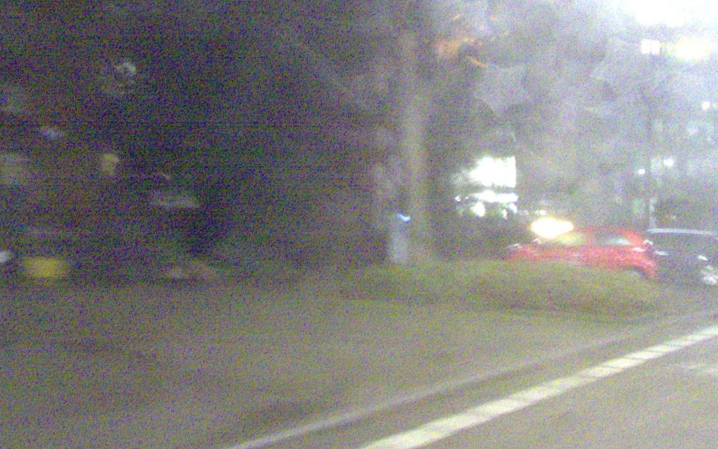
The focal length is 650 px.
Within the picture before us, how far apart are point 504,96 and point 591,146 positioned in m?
22.2

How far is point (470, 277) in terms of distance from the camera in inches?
477

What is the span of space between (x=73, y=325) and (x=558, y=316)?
298 inches

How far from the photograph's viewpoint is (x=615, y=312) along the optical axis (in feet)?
37.0

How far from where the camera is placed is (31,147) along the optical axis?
64.5 feet

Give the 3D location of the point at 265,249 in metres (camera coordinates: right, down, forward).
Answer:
(-2.34, 0.61, 16.11)

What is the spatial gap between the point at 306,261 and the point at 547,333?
815 cm

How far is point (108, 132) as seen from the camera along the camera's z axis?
1431 centimetres

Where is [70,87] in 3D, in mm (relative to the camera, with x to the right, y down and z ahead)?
(-9454, -4346, 20182)

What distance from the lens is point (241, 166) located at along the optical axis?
1392cm

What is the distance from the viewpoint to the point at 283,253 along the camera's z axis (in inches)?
668

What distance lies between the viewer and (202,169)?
50.1 ft

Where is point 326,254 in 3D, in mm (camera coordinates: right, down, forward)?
(-980, 839, 18967)

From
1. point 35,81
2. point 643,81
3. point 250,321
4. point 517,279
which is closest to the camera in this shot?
point 250,321

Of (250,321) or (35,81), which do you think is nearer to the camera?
(250,321)

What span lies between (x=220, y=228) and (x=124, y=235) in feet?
11.2

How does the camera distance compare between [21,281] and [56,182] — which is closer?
[21,281]

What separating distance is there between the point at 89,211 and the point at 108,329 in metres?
13.5

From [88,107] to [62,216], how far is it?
377cm

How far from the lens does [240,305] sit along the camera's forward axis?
10970 millimetres

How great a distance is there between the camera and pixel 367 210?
24.6 metres

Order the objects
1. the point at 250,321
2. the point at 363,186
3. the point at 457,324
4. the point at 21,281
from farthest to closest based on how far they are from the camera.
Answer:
the point at 363,186 > the point at 21,281 > the point at 457,324 > the point at 250,321

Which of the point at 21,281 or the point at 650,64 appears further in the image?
the point at 650,64
